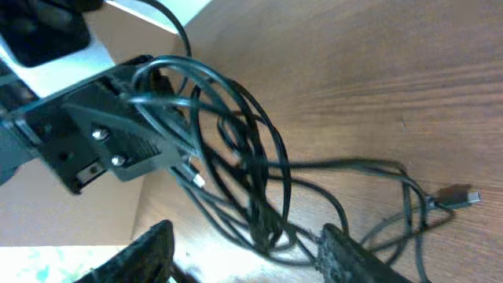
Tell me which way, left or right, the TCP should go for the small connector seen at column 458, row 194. right
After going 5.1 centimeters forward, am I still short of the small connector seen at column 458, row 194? Yep.
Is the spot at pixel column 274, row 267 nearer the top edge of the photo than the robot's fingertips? Nope.
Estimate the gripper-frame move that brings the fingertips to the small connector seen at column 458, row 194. Right: 17.0 centimeters, then down: 5.5 centimeters, then forward: 9.9 centimeters.
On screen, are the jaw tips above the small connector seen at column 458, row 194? Nope.
